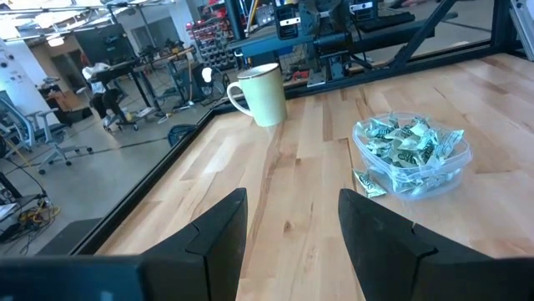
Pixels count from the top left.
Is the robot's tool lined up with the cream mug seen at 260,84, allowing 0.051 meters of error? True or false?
true
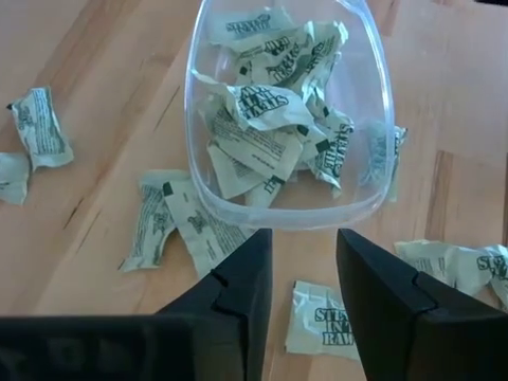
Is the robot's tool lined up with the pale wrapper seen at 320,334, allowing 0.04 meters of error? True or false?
false
